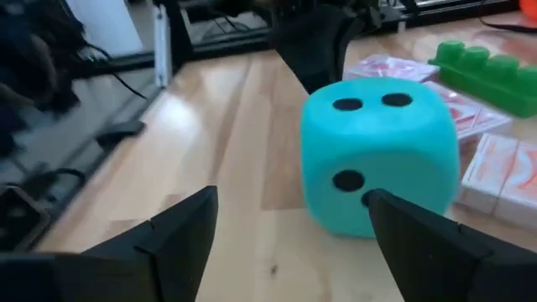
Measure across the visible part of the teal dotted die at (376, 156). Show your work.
Physical span: about 7.8 cm
Endpoints: (302, 162), (458, 151)
Span in the image = sqrt((458 - 302)^2 + (162 - 151)^2) = 156 px
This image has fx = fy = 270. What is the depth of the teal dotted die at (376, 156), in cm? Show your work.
Distance = focal length * physical span / span in the image = 270 * 7.8 / 156 = 13.5 cm
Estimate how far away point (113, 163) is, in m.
0.303
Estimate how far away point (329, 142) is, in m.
0.139
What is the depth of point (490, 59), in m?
0.265
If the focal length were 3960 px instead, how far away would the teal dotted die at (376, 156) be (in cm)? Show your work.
Distance = focal length * physical span / span in the image = 3960 * 7.8 / 156 = 198.0 cm
